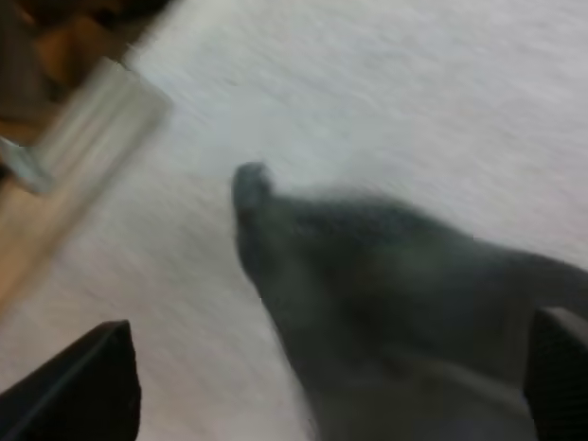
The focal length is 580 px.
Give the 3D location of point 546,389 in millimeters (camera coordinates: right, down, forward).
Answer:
(43, 29, 98)

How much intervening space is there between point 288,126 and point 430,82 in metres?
0.094

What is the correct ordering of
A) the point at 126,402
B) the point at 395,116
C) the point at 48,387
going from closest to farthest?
the point at 48,387 → the point at 126,402 → the point at 395,116

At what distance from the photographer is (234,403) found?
33.9 cm

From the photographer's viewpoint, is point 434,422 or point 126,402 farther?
point 434,422

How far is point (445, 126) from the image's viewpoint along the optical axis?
1.104 feet

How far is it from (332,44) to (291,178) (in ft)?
0.319

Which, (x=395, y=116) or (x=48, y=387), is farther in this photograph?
(x=395, y=116)

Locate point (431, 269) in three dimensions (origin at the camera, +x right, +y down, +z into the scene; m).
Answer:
(0.075, 0.027, 0.314)

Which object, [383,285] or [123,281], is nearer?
[383,285]

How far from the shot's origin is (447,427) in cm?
28.8

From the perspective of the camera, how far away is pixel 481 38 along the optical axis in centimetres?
34.4

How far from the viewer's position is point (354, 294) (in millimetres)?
328

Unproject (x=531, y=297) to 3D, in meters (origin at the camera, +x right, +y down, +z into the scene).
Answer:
(0.119, 0.039, 0.289)

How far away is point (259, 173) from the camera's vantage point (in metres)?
0.380

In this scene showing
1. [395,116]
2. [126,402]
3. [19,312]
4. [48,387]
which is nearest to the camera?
[48,387]

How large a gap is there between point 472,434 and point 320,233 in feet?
0.452

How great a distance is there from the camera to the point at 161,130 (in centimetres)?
43.0

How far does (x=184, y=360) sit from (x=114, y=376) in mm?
273

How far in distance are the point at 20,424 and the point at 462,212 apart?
0.278 metres

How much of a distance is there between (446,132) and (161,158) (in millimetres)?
204

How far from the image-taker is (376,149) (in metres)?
0.350

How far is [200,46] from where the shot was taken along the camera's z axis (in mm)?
441
